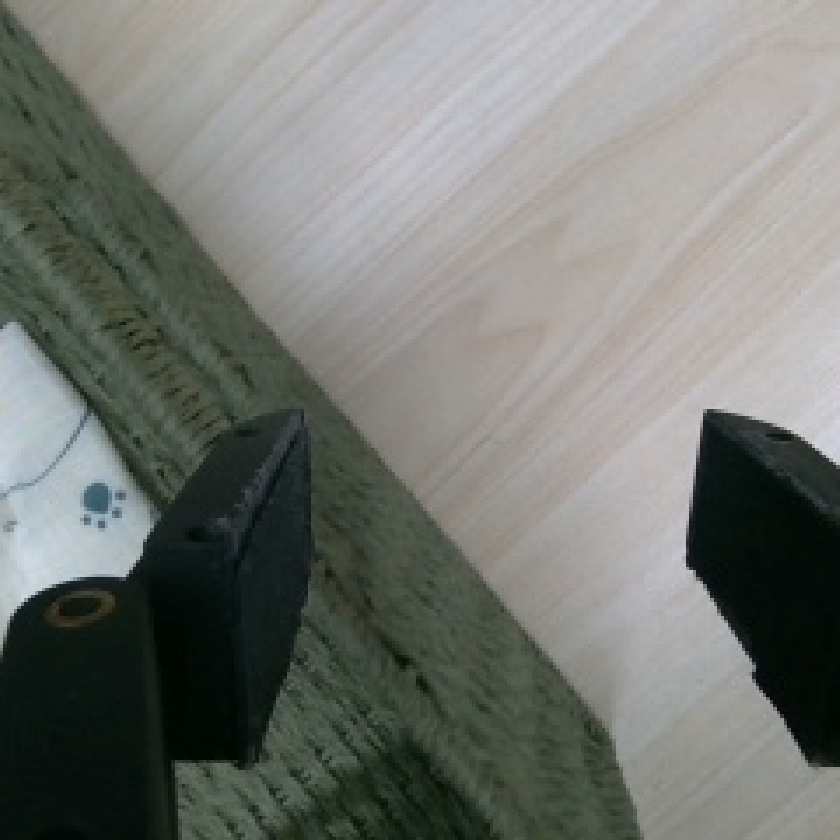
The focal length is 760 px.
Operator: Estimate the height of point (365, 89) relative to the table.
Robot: 0.0 cm
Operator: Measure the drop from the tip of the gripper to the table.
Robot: 14.7 cm
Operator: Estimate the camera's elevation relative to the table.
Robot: 26.0 cm
